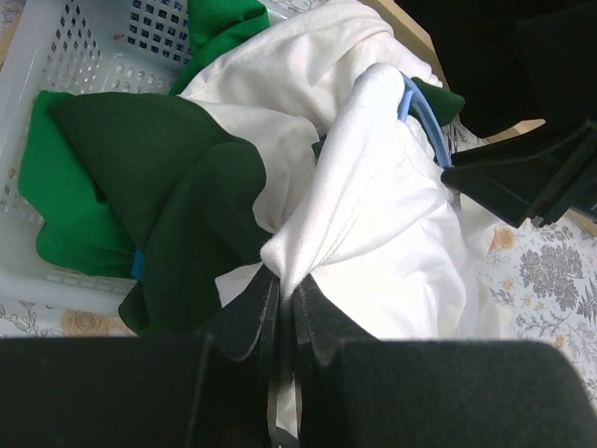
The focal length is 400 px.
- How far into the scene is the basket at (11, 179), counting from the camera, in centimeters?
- approximately 23.9 cm
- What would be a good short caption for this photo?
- Robot gripper sorting laundry
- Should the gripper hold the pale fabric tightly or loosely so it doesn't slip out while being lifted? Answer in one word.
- Tightly
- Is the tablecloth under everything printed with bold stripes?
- No, it has a floral print
